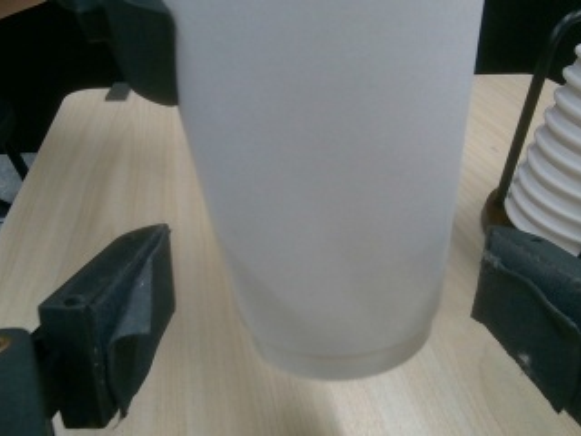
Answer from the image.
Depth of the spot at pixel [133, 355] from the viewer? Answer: I'd estimate 0.073 meters.
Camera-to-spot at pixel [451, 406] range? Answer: About 0.170 meters.
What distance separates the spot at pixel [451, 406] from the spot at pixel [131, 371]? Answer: Estimated: 0.149 meters.
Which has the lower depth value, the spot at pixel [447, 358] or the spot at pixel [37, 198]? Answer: The spot at pixel [447, 358] is closest.
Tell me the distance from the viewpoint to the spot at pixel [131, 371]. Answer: I'd estimate 0.072 meters.
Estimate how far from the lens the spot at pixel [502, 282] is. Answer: Looks like 0.088 meters.
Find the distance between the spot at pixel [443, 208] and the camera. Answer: Estimated at 0.091 meters.
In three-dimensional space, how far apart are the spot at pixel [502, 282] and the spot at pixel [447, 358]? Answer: 0.115 meters or so.
